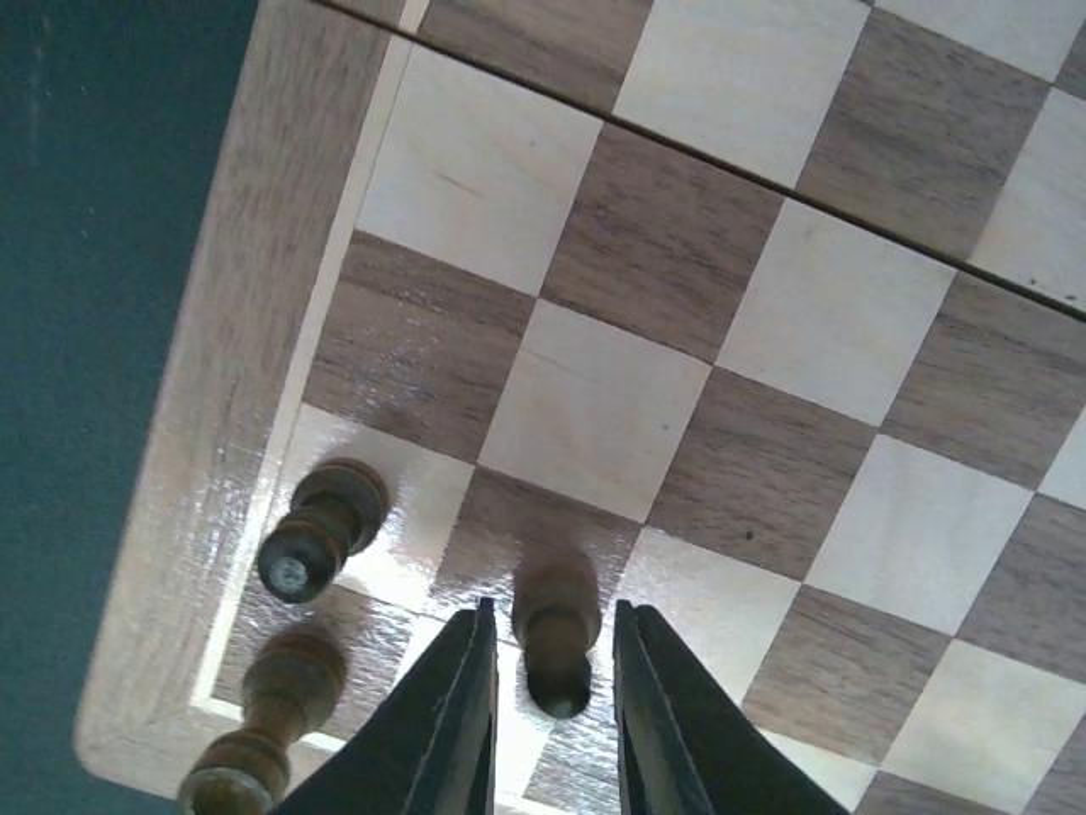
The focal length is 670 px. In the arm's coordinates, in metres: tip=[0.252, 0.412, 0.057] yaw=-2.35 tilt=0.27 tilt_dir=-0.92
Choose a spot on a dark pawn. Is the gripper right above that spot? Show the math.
Dark pawn: pixel (557, 632)
Where the gripper would land: (555, 640)
Gap right in the image: about 0.001 m
Gap up in the image: about -0.001 m
Image right, in the arm's axes = (cos(yaw), sin(yaw)) = (cos(-2.35), sin(-2.35)) = (-0.703, -0.711)
Image up, in the arm's axes = (-sin(yaw), cos(yaw)) = (0.711, -0.703)
Move = gap right * image right + gap up * image up = 0.001 * (-0.703, -0.711) + (-0.001) * (0.711, -0.703) = (-0.001, 0.000) m
Target = tip + move = (0.252, 0.412) + (-0.001, 0.000) = (0.251, 0.412) m
Distance to move = sqrt((-0.001)^2 + 0.000^2) = 0.001 m
Lined up (within 0.02 m)? 0.001 < 0.02, so yes
